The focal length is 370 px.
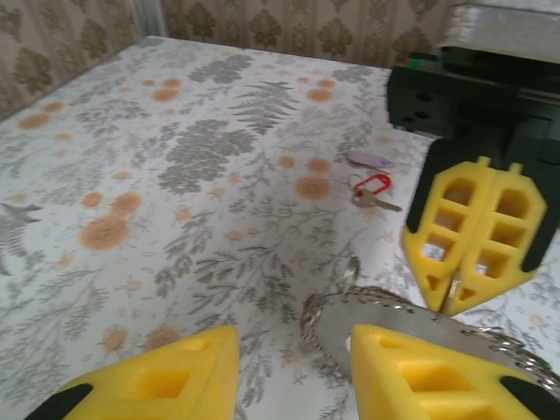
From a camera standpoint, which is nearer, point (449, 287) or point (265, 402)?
point (449, 287)

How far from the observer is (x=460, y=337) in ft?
0.466

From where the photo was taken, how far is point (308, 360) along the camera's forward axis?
0.269 m

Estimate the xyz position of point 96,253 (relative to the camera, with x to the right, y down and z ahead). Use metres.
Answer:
(-0.171, 0.041, 0.343)

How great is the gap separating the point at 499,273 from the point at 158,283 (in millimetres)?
267

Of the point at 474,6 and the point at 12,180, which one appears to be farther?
the point at 12,180

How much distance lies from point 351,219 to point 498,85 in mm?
246

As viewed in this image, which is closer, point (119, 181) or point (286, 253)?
point (286, 253)

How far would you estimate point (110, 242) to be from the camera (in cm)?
35.3

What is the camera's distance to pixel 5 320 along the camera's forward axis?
0.971 feet

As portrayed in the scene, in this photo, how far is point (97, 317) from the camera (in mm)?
297

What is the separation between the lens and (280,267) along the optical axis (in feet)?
1.086

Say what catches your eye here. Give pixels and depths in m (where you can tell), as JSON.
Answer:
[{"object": "pale flat tag", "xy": [368, 160], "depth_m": 0.436}, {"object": "keyring", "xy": [367, 198]}]

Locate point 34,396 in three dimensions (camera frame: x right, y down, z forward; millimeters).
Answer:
(-170, 129, 255)

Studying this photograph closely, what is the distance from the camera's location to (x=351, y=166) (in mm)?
435

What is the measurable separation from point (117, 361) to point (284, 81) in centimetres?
47.6

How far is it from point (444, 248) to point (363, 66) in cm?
56.3

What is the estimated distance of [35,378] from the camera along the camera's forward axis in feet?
0.863
